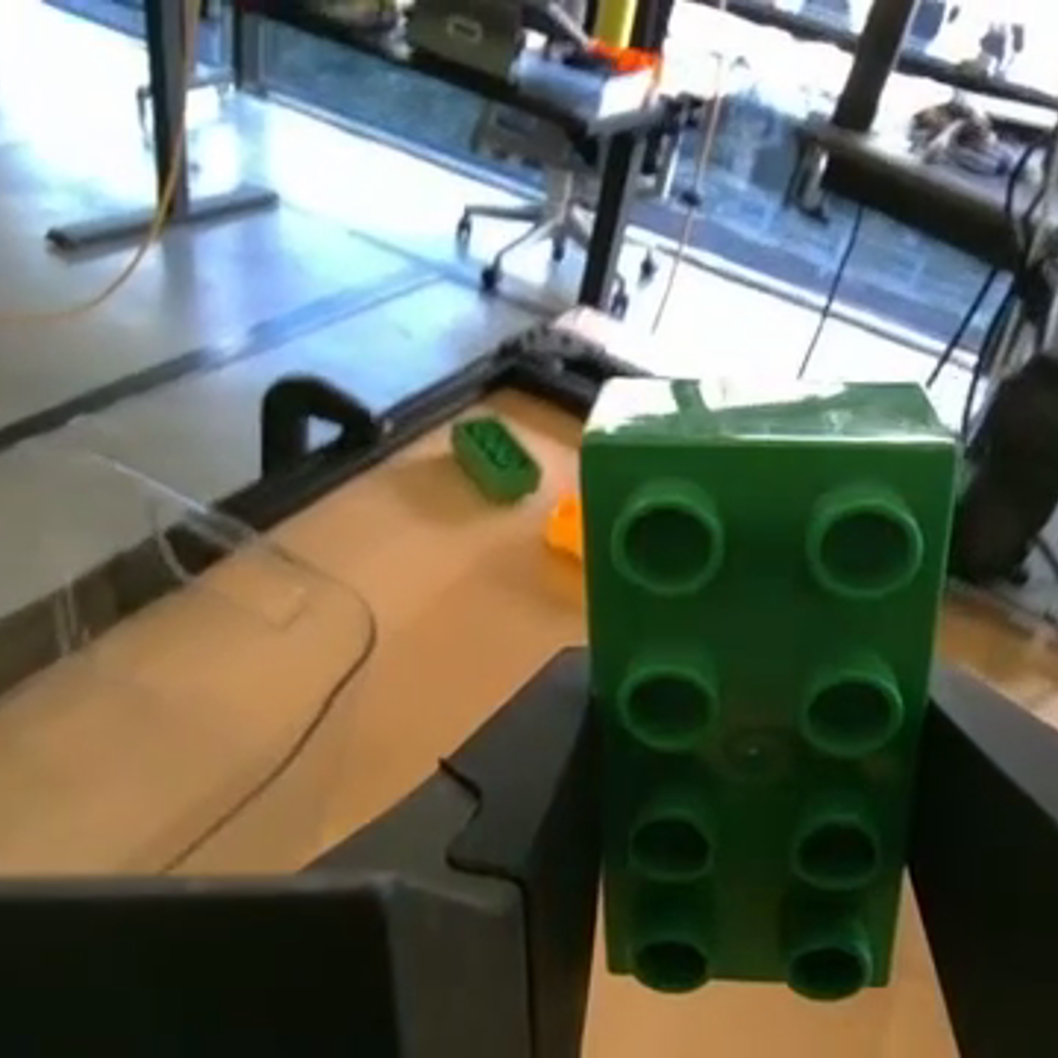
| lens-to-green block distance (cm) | 8.8 |
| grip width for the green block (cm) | 3.1 |
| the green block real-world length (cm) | 6.3 |
